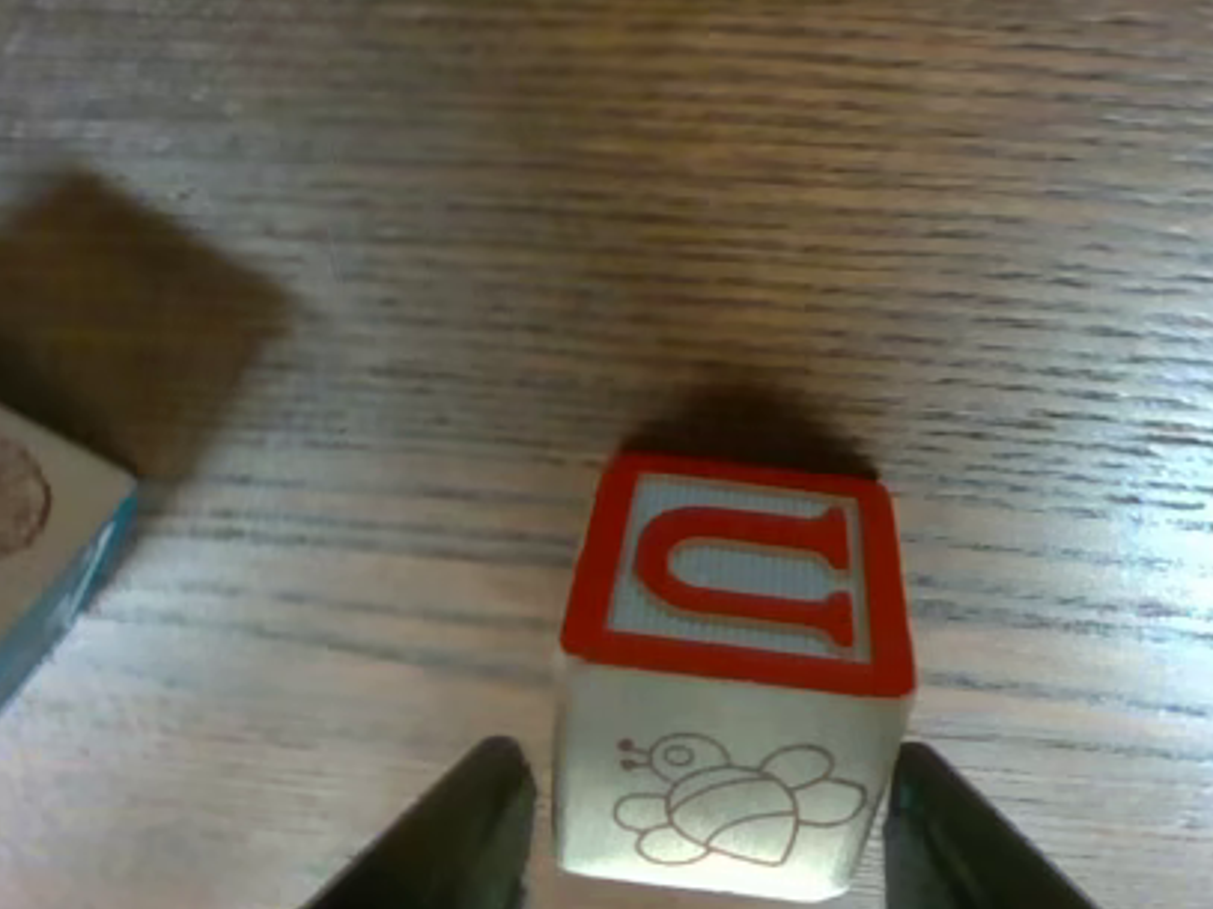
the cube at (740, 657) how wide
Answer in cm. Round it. 3cm
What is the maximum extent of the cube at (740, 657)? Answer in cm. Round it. 4cm
